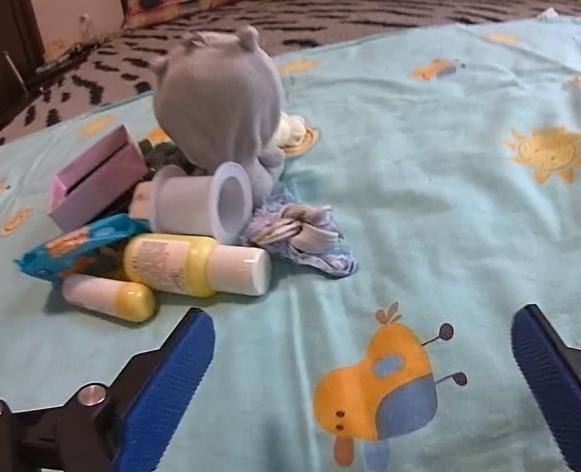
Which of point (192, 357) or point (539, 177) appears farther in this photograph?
point (539, 177)

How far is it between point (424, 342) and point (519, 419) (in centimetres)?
4.9

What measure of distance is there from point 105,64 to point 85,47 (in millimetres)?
871

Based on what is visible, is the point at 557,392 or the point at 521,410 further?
the point at 521,410

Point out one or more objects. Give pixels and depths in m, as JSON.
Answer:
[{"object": "crumpled blue cloth", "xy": [301, 236], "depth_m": 0.193}, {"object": "pale cup", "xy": [202, 199], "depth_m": 0.213}, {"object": "bottles", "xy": [196, 264], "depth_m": 0.194}]

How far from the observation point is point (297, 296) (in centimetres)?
18.6

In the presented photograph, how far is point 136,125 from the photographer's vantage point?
454 mm

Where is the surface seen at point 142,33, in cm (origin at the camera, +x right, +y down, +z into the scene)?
(-56.1, -70.3, 126.0)

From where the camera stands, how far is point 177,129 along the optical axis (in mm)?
224

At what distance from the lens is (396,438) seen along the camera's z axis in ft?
0.423

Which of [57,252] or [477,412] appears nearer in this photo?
[477,412]

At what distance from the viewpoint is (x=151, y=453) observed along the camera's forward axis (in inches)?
2.89

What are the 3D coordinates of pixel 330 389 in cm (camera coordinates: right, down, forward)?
(1.4, 5.9, 14.7)

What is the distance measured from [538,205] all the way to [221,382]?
176 millimetres

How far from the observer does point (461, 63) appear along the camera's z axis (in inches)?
14.98

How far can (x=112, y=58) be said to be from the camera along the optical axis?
3.375ft

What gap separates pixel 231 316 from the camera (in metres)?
0.189

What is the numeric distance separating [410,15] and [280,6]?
18.71 inches
